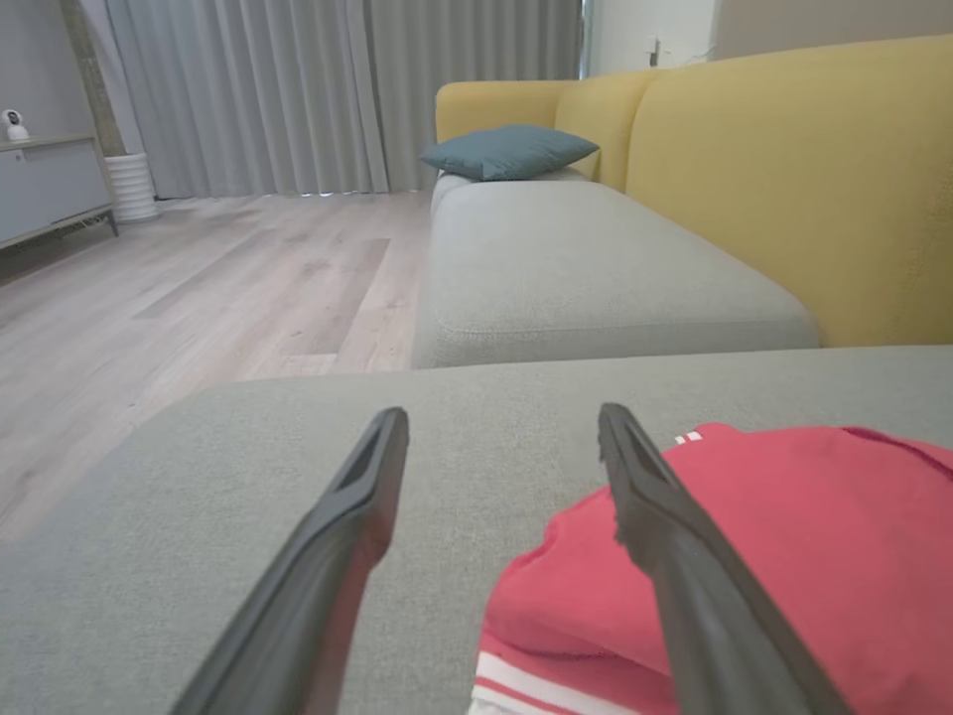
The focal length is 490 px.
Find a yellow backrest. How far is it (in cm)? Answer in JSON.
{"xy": [903, 170], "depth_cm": 56.5}
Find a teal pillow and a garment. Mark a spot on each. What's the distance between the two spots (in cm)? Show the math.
Teal pillow: pixel (515, 152), depth ~ 159.9 cm
Garment: pixel (952, 592), depth ~ 17.6 cm
Offset in the image plane ~ 84.3 cm
Depth offset = 159.9 - 17.6 = 142.3 cm
Distance = sqrt(offset in the image plane**2 + depth offset**2) = sqrt(84.3**2 + 142.3**2) = 165.4 cm
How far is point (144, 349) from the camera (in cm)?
132.7
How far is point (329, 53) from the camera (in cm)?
307.2
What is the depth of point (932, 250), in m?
0.56
